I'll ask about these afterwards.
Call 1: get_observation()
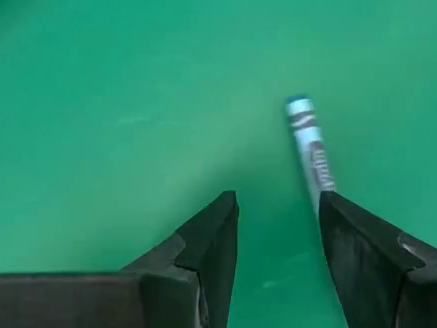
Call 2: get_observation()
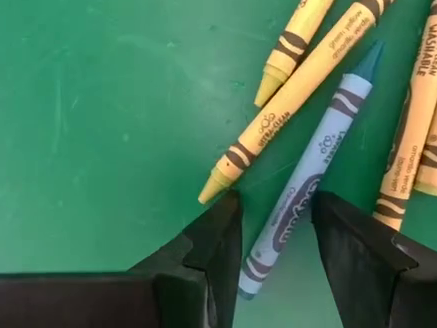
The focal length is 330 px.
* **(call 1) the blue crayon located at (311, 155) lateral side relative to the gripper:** right
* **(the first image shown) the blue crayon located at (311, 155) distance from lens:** 127 millimeters
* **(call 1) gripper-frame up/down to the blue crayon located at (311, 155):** up by 10 millimeters
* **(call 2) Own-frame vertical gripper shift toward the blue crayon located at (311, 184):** up
